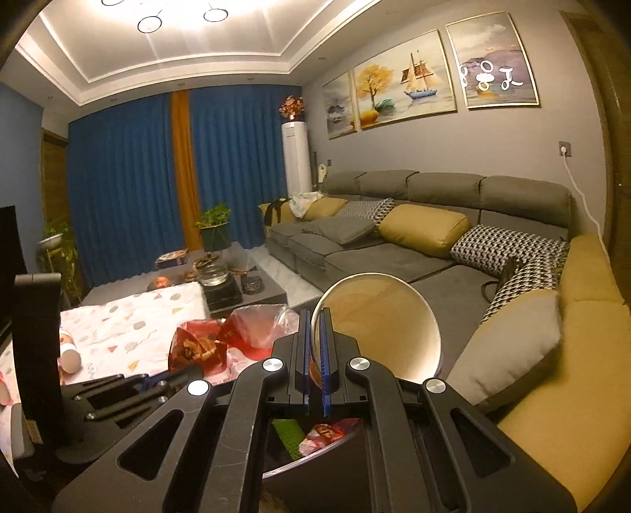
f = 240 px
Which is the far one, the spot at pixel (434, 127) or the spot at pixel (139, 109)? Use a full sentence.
Measured from the camera, the farther of the spot at pixel (434, 127) and the spot at pixel (139, 109) is the spot at pixel (139, 109).
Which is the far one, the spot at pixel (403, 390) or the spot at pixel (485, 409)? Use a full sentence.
Measured from the camera, the farther of the spot at pixel (403, 390) and the spot at pixel (485, 409) is the spot at pixel (485, 409).
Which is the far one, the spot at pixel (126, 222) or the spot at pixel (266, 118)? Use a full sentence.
Measured from the camera, the farther of the spot at pixel (126, 222) and the spot at pixel (266, 118) is the spot at pixel (266, 118).
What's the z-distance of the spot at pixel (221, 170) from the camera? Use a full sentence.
The spot at pixel (221, 170) has a depth from the camera of 3.01 meters.
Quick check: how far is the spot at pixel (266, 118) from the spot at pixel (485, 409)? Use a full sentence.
The direct distance between the spot at pixel (266, 118) and the spot at pixel (485, 409) works out to 3.77 meters.
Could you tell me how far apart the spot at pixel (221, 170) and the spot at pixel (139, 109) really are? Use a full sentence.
The distance of the spot at pixel (221, 170) from the spot at pixel (139, 109) is about 1.60 meters.
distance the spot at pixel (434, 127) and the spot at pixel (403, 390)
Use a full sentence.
As the crow flies, the spot at pixel (434, 127) to the spot at pixel (403, 390) is 2.11 meters.
